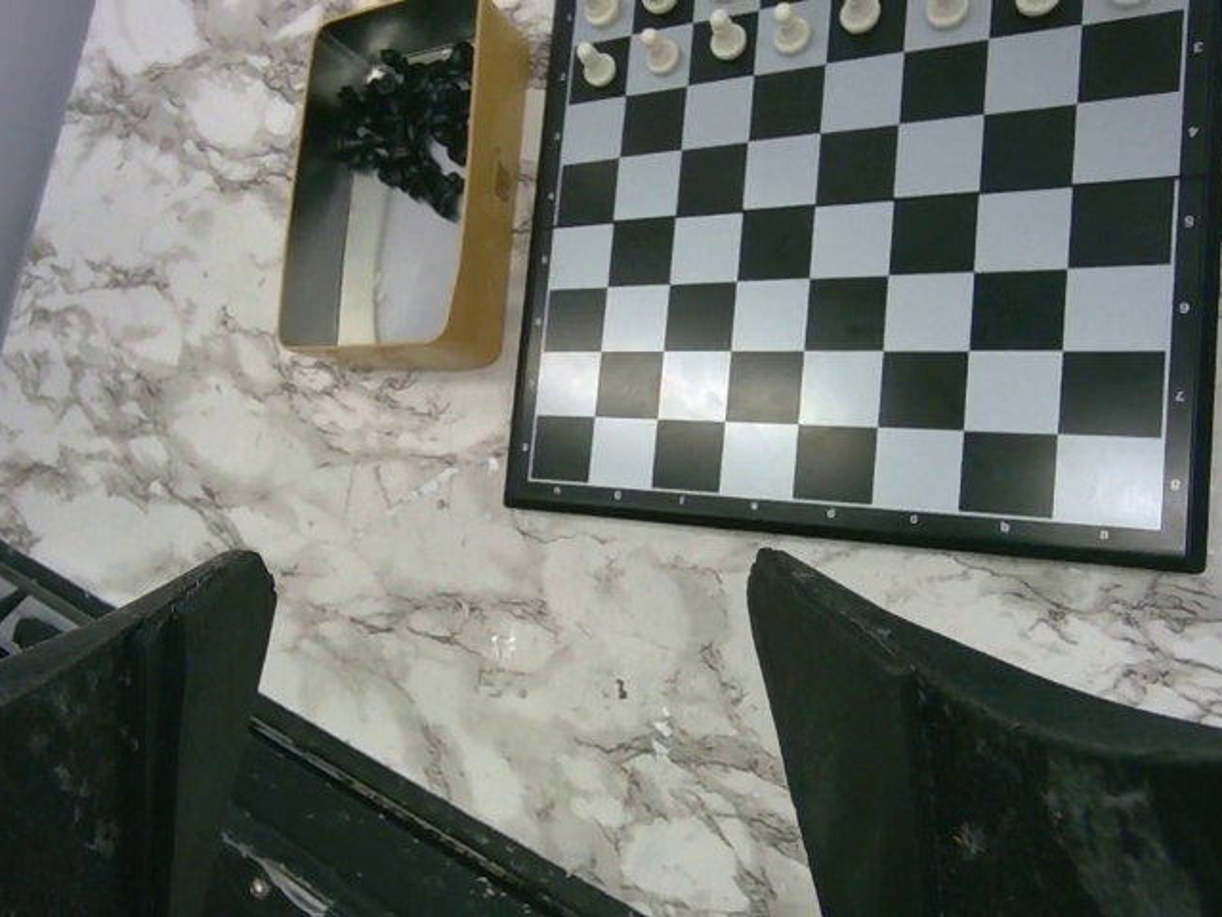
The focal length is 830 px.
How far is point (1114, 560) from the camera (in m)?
0.296
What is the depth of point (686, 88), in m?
0.392
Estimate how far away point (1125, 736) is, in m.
0.065
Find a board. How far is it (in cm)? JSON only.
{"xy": [867, 268], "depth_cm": 34.5}
